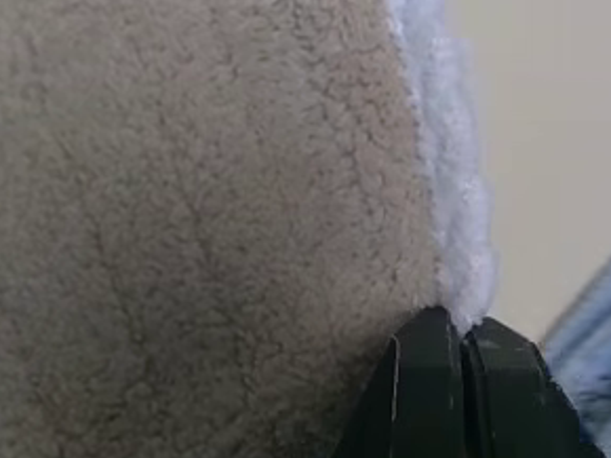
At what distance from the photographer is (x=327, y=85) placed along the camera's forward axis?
13.3 centimetres

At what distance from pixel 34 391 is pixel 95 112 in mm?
41

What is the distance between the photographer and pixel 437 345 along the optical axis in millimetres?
113

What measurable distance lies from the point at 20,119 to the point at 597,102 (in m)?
0.138

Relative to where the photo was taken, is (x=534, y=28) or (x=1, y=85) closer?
(x=1, y=85)

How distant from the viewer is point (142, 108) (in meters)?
0.125

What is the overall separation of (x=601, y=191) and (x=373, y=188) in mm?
92

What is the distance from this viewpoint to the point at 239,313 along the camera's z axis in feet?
0.424

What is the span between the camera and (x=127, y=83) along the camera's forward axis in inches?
4.90

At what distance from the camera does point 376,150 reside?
0.441 ft

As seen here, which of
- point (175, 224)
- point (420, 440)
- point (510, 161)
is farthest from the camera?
point (510, 161)

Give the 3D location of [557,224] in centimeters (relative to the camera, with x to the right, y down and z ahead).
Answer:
(6.0, -0.1, 19.3)

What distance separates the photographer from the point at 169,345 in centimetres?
12.7

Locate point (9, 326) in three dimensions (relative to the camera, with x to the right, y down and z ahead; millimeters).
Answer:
(-42, 14, 120)

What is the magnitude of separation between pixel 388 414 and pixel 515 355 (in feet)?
0.068

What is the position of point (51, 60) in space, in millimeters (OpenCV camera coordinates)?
(-36, -24, 121)

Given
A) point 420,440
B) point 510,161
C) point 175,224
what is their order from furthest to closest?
point 510,161 → point 175,224 → point 420,440

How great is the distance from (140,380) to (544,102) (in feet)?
0.377

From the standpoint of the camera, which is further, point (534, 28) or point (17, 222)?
point (534, 28)

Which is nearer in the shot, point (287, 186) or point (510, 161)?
point (287, 186)

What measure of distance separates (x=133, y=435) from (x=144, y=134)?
0.045 metres

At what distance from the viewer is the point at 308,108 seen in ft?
0.433

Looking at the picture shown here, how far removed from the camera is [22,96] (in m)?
0.120
